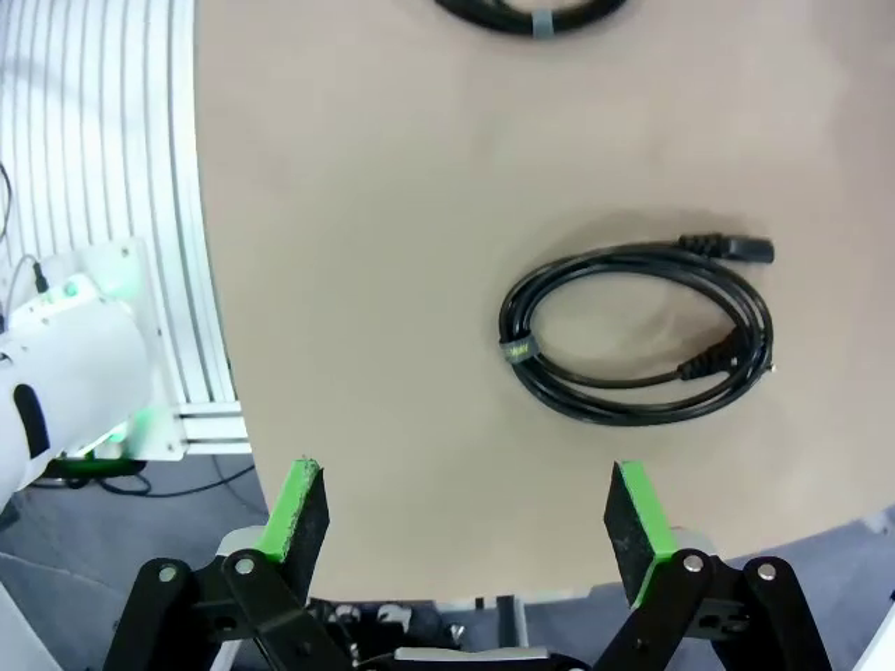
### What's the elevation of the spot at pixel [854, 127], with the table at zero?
It's 0.0 inches up.

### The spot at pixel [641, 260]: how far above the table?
It's 1.0 inches up.

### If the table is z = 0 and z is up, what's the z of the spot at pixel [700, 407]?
Its height is 1.4 inches.

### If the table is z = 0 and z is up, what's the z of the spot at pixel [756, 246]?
It's 0.8 inches up.

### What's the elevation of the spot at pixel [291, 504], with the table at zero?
Its height is 7.6 inches.

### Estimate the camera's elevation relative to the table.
It's 11.6 inches up.

